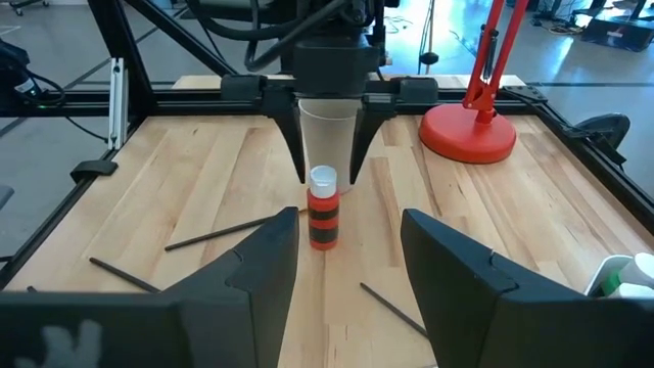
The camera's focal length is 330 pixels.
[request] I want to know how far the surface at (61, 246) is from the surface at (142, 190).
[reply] Best guess: 11.2cm.
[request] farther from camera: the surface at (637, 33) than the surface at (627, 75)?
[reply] Yes.
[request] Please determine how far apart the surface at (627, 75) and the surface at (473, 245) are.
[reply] Roughly 381.1cm.
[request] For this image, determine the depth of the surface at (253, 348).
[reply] That's 6.1cm.
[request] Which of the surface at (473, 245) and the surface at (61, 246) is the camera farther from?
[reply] The surface at (61, 246) is farther.
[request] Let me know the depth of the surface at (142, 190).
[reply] 45.5cm from the camera.
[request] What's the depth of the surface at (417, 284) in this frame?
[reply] Roughly 9.3cm.
